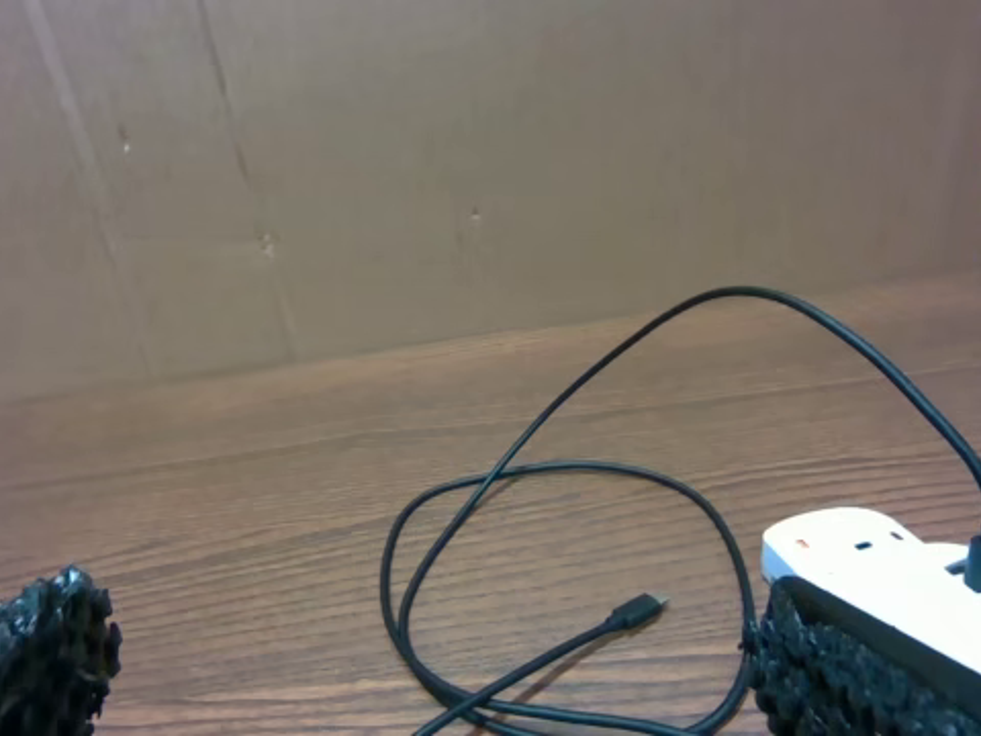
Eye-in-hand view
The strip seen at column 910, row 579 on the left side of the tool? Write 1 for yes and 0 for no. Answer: 0
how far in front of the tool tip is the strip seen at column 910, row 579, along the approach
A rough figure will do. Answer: 117 mm.
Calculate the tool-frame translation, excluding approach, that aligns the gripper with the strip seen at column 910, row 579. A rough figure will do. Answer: Right 172 mm and down 102 mm.
